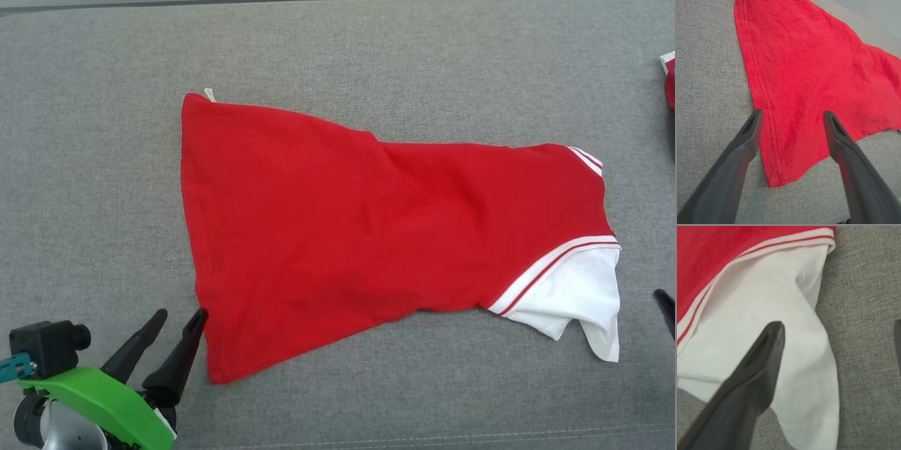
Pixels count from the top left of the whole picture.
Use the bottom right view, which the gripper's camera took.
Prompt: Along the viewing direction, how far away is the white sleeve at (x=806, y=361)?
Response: 14.0 centimetres

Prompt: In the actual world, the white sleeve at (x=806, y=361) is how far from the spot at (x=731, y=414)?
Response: 6.9 centimetres

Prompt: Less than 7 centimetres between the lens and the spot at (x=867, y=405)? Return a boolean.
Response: False

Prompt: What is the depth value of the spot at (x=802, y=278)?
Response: 14.4 centimetres

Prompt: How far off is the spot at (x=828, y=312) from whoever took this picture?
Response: 15.8 centimetres

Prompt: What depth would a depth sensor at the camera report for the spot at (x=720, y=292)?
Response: 16.7 centimetres

